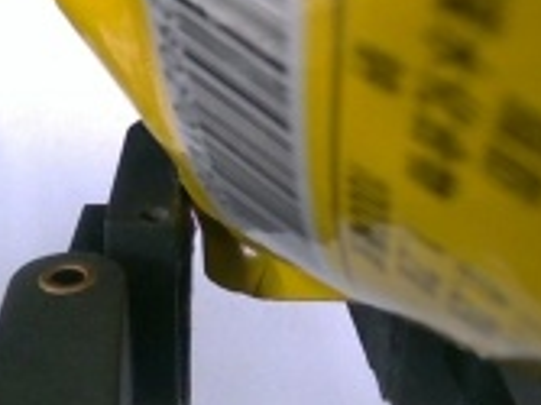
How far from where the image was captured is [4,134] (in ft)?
0.907

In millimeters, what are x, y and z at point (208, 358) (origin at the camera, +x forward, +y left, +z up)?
(208, 18, -44)

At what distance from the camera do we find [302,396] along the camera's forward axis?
197mm

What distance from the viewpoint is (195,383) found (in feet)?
0.667

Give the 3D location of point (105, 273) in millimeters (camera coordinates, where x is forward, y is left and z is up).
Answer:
(75, 18, -7)

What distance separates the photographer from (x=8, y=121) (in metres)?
0.280

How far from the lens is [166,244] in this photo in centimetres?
8.1

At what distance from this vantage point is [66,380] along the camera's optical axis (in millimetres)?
61

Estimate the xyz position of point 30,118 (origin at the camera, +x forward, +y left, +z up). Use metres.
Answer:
(0.279, 0.098, 0.034)

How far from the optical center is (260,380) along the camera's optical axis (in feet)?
0.661

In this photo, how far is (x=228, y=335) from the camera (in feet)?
0.692

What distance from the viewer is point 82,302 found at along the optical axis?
0.230ft
